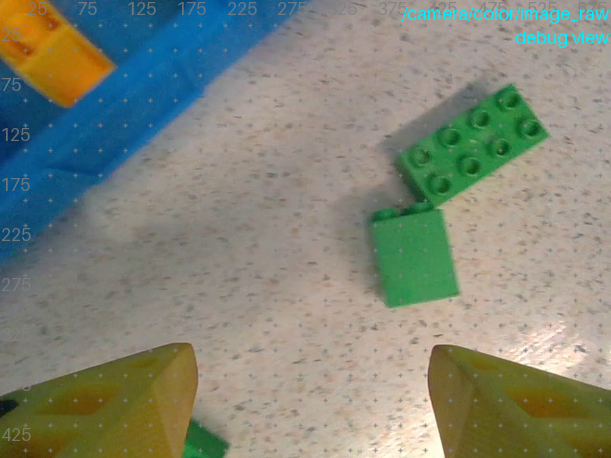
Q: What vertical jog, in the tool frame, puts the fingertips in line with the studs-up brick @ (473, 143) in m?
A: up: 0.030
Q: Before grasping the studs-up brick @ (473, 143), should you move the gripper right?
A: yes
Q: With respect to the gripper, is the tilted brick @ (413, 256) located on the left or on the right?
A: right
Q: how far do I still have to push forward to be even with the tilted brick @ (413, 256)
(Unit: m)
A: 0.071
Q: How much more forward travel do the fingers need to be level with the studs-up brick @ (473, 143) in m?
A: 0.106
